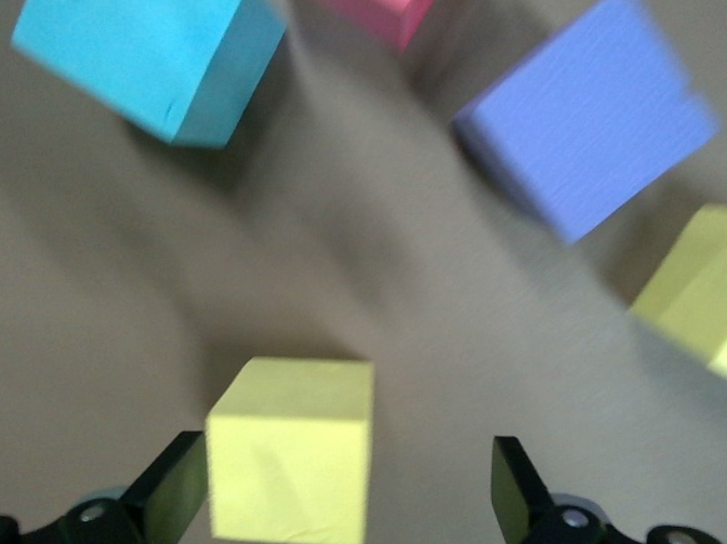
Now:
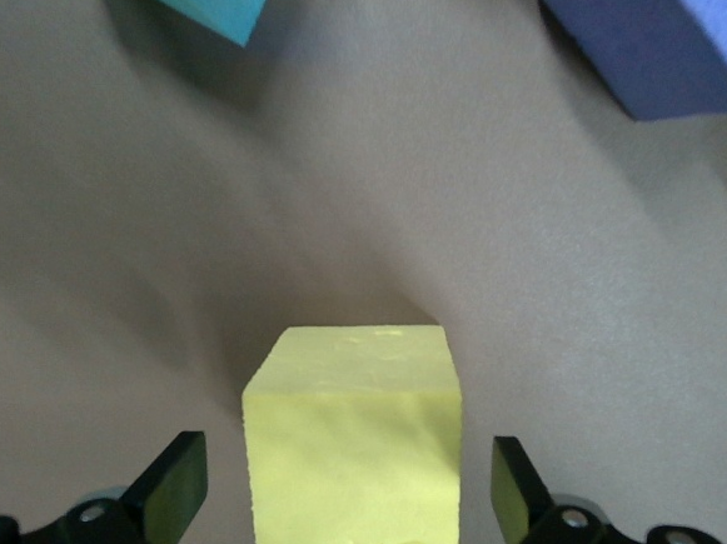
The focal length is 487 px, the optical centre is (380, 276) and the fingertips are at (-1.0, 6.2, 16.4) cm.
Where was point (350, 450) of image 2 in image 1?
[286, 459]
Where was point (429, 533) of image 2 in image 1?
[342, 522]
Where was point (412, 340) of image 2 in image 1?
[342, 376]
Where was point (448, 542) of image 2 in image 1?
[355, 529]
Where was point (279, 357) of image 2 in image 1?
[240, 384]
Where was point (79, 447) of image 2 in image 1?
[80, 445]
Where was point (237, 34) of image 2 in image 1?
[219, 143]
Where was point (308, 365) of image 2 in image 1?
[260, 393]
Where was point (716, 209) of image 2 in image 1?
[587, 283]
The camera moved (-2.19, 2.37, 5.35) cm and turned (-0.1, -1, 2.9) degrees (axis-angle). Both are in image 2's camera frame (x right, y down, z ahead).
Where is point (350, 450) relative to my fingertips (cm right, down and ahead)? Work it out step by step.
Match in image 1: (286, 459)
Lens distortion: small
Corrected for the turn = (286, 459) rotated by (0.1, 1, -2.9) degrees = (304, 462)
Disparity in x = 304 - 350 = -46 px
Pixels from centre = 304 - 380 = -76 px
Depth = (focal length * move right - pixels from centre * move ahead) / disparity = (487 * (-2.19) - (-76) * 5.35) / (-46) = (-1066.53 - (-406.6)) / (-46) = -659.93 / (-46) = 14.3 cm
Right of the camera = (x - centre x) * depth / focal length = (350 - 380) * 14.3 / 487 = -0.9 cm
Down from the camera = (y - centre y) * depth / focal length = (450 - 276) * 14.3 / 487 = 5.1 cm
Offset = (right, down, depth) - fingertips = (-0.9, 5.1, 14.3) - (-1.0, 6.2, 16.4) = (0.1, -1.1, -2.1) cm
Between the fingers? maybe
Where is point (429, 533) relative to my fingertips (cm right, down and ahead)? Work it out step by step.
Match in image 1: (342, 522)
Lens distortion: small
Corrected for the turn = (342, 522) rotated by (0.1, 1, -2.9) degrees = (363, 522)
Disparity in x = 363 - 429 = -66 px
Pixels from centre = 363 - 380 = -17 px
Depth = (focal length * move right - pixels from centre * move ahead) / disparity = (487 * (-2.19) - (-17) * 5.35) / (-66) = (-1066.53 - (-90.95)) / (-66) = -975.58 / (-66) = 14.8 cm
Right of the camera = (x - centre x) * depth / focal length = (429 - 380) * 14.8 / 487 = 1.5 cm
Down from the camera = (y - centre y) * depth / focal length = (533 - 276) * 14.8 / 487 = 7.8 cm
Offset = (right, down, depth) - fingertips = (1.5, 7.8, 14.8) - (-1.0, 6.2, 16.4) = (2.5, 1.6, -1.6) cm
Between the fingers? maybe
